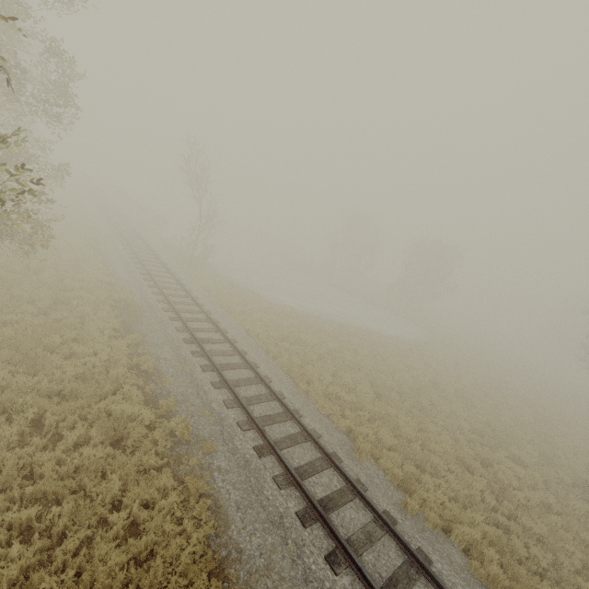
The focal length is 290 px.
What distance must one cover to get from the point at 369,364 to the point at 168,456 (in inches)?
508

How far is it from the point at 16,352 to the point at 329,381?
11.5 meters

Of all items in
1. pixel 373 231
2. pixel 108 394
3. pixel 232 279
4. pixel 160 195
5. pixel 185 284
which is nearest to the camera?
pixel 108 394

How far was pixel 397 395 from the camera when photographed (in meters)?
15.2

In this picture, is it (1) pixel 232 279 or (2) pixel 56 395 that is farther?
(1) pixel 232 279

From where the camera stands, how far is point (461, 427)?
14.7m

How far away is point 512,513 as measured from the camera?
405 inches

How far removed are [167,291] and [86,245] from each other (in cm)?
895

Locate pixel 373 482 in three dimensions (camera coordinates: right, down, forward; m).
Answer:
(2.36, 5.65, 8.84)

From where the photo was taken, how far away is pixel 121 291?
15023 millimetres

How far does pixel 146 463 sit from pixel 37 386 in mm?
4142

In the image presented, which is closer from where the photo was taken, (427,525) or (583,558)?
(427,525)

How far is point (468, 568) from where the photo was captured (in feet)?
24.1

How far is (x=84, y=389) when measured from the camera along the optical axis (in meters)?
8.21

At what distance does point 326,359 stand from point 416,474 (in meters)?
7.39

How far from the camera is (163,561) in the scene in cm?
559

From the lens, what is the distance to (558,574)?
836cm

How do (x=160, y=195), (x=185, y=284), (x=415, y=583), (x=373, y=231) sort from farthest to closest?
(x=160, y=195)
(x=373, y=231)
(x=185, y=284)
(x=415, y=583)

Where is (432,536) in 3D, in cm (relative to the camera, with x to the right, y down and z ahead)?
(365, 640, 780)

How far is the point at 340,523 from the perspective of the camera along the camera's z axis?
702 cm

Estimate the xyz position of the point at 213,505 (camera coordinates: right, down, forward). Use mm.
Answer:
(-1824, 4729, 6594)

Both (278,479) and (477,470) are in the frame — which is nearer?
(278,479)
